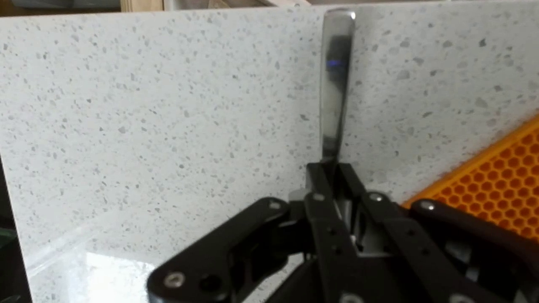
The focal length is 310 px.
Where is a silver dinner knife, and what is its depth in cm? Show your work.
Pixel: (335, 80)
Edge pixels: (320, 83), (347, 85)
Size in pixels = √((347 − 320)² + (85 − 83)²) = 27 px
Actual size ≈ 1.3 cm
Depth = focal length × actual size ÷ size in pixels = 310 × 1.3 ÷ 27 = 14.9 cm
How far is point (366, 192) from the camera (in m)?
0.134
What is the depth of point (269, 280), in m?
0.201
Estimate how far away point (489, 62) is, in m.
0.142
